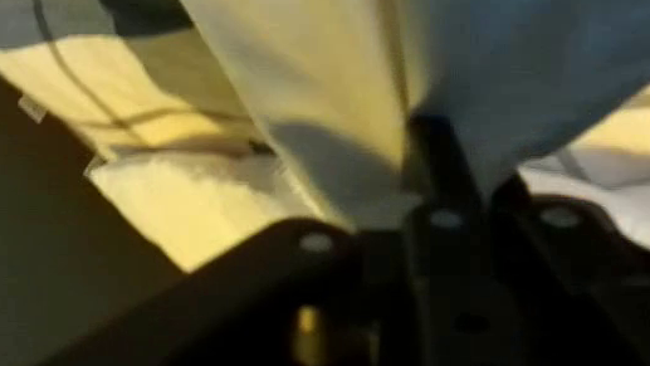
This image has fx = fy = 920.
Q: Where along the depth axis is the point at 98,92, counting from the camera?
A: 0.621 meters
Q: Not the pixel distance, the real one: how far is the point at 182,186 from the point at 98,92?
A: 0.087 meters
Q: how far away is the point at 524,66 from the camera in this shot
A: 0.161 meters
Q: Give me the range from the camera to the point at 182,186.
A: 0.637 meters
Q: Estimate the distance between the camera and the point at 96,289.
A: 2.100 meters
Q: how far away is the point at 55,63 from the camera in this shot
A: 0.612 meters
